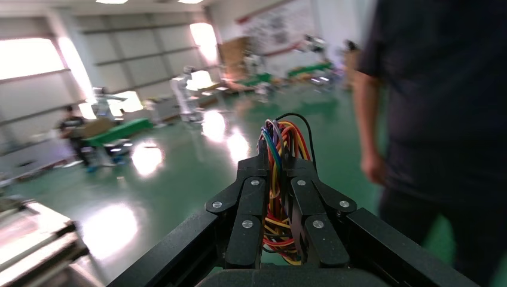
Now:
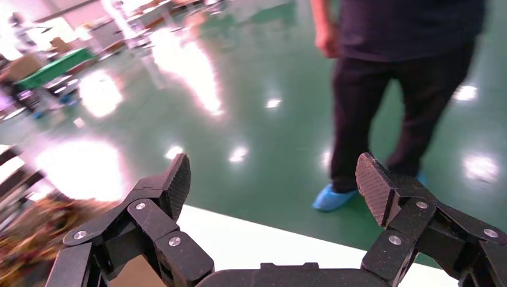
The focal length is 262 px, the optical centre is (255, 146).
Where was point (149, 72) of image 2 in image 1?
[194, 145]
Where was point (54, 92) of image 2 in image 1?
[109, 151]
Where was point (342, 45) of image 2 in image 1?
[388, 176]
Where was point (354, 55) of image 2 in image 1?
[403, 189]
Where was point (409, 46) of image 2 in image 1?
[460, 194]
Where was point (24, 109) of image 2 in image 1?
[81, 161]
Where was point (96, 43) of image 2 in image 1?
[156, 114]
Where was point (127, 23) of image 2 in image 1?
[186, 102]
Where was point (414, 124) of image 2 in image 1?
[468, 265]
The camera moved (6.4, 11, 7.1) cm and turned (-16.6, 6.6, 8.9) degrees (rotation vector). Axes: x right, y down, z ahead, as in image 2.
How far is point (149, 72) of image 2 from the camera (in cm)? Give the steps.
Same point in image 1: (194, 145)
Lens distortion: small
With the camera's turn undone = (194, 145) rotated by (16.6, -6.6, -8.9) degrees = (152, 79)
Disparity in y = 79 - 72 = 7 px, too small to triangulate
Depth by eye ≈ 417.3 cm
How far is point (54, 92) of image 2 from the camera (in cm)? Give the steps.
Same point in image 1: (109, 151)
Lens distortion: small
With the camera's turn undone = (109, 151) rotated by (16.6, -6.6, -8.9) degrees = (59, 99)
Disparity in y = 99 - 92 = 7 px, too small to triangulate
Depth by eye ≈ 448.9 cm
